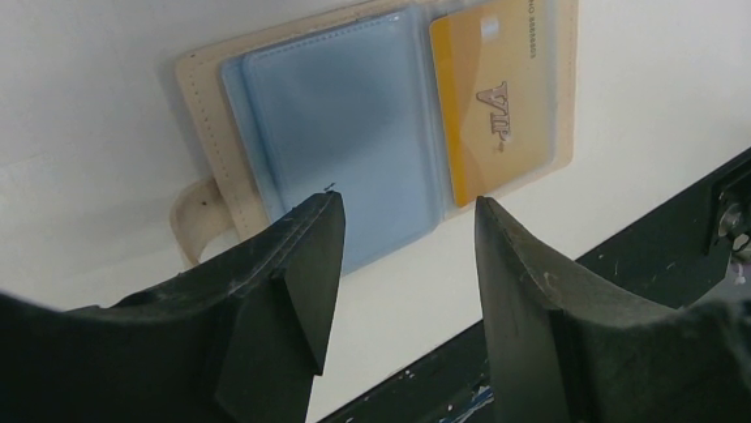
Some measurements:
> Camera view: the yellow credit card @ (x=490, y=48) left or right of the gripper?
I'd say right.
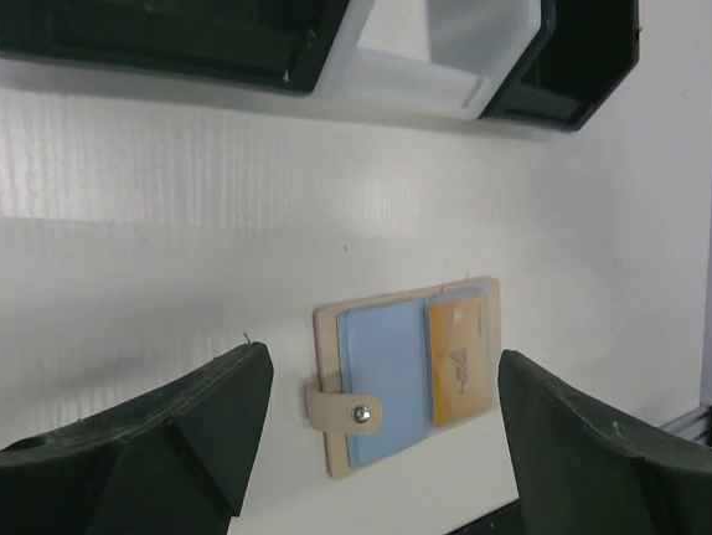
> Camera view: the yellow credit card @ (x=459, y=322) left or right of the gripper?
I'd say right.
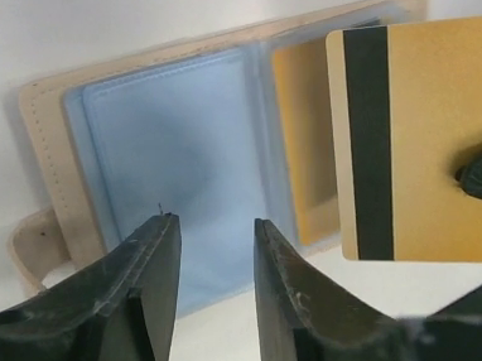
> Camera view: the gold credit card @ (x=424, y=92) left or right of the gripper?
I'd say right.
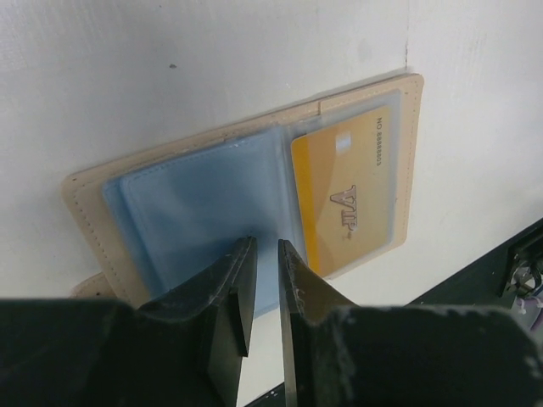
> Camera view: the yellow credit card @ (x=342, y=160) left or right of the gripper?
I'd say right.
